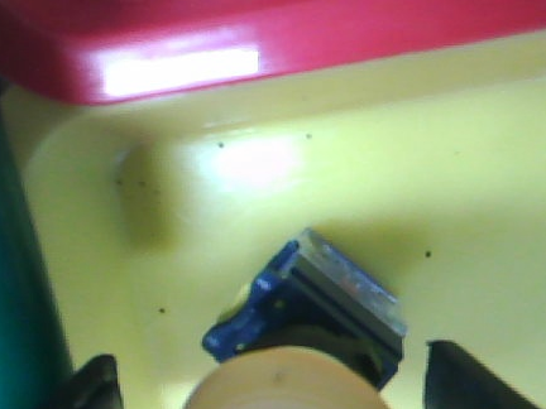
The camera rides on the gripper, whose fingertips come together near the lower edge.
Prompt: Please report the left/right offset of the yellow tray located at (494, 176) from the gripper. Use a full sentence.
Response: The side-to-side move that centers the gripper on the yellow tray located at (494, 176) is 5.4 centimeters right.

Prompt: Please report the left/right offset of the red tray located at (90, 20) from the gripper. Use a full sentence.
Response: The side-to-side move that centers the gripper on the red tray located at (90, 20) is 4.3 centimeters left.

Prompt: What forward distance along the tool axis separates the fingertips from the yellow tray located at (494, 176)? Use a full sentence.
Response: Only counting the approach direction, the yellow tray located at (494, 176) is forward of the fingertip plane by 5.4 centimeters.

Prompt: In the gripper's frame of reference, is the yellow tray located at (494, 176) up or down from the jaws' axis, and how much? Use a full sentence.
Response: To bring the jaws onto the yellow tray located at (494, 176) vertically in the wrist view, the gripper should travel 2.8 centimeters up.

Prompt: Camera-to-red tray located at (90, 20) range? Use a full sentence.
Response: The red tray located at (90, 20) has a depth from the camera of 14.0 centimeters.

